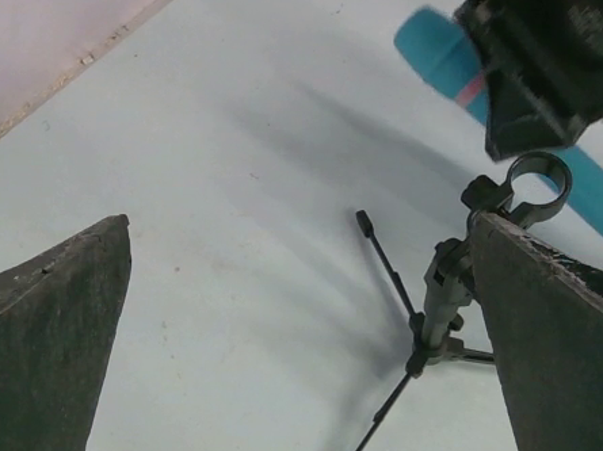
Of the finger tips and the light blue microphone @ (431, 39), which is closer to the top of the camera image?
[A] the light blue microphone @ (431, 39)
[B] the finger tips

[A] the light blue microphone @ (431, 39)

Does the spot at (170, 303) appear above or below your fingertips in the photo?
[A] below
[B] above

[A] below

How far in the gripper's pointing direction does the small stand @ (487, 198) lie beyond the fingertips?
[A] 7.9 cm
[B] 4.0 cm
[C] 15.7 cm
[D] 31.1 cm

[A] 7.9 cm

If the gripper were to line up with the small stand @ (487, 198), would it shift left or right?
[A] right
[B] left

[A] right

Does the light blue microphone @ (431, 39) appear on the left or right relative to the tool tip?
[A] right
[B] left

[A] right

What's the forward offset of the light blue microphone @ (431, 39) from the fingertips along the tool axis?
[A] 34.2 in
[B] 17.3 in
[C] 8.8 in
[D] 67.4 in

[C] 8.8 in

